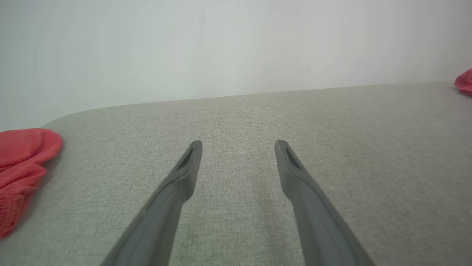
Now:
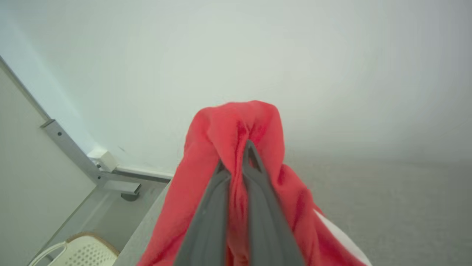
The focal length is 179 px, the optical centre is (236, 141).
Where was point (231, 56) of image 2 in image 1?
[86, 20]
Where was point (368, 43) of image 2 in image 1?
[189, 0]
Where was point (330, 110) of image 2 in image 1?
[185, 60]
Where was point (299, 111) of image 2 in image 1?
[161, 65]
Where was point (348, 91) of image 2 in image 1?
[191, 41]
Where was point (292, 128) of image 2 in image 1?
[162, 83]
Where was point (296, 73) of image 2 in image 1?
[146, 30]
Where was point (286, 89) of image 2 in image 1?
[143, 46]
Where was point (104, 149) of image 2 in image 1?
out of view
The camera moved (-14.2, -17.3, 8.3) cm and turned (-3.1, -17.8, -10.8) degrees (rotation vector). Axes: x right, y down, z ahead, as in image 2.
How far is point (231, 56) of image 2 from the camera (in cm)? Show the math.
Same point in image 1: (86, 20)
Lens distortion: too large to triangulate
Depth ≈ 36.2 cm
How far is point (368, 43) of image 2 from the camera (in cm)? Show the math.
Same point in image 1: (189, 0)
Lens distortion: too large to triangulate
Depth ≈ 28.4 cm
